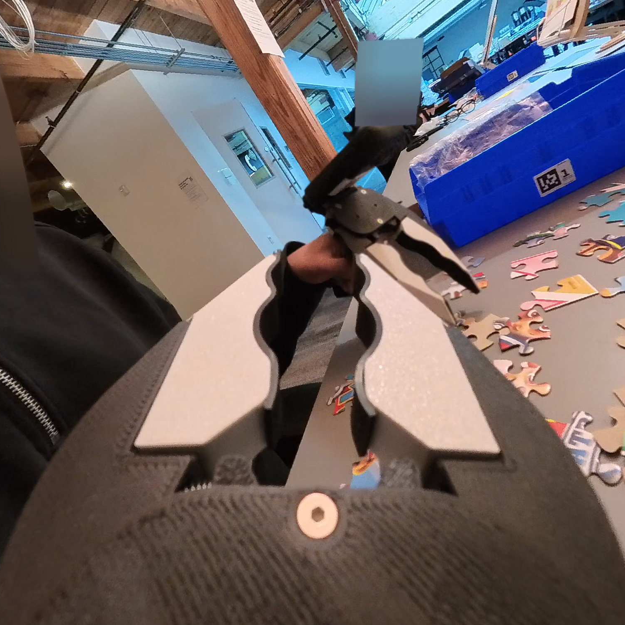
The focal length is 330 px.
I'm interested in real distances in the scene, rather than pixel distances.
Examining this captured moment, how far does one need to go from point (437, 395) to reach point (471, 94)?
2.186 metres

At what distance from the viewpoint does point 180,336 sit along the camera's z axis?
0.090m

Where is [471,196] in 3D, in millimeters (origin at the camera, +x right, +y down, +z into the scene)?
(203, -150, 408)

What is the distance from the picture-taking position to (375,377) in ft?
0.258

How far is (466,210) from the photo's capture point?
1.376 ft

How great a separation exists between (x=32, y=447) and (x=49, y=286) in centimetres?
14.1

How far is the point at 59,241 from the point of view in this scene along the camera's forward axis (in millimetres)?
343

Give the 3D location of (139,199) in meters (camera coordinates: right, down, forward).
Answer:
(-2.291, -1.532, 4.377)

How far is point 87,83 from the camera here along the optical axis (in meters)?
3.740

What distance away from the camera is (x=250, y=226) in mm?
4394

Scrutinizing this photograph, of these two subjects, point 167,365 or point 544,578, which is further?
point 167,365

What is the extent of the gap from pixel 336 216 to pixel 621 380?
0.770 feet

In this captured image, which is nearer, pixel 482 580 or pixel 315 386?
pixel 482 580

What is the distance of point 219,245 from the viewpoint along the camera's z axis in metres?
4.450

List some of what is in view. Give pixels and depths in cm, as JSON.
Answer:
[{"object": "blue bin", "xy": [567, 162], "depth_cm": 37.5}]

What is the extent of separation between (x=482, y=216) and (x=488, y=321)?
0.627 ft

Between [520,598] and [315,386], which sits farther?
[315,386]

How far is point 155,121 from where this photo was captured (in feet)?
12.534
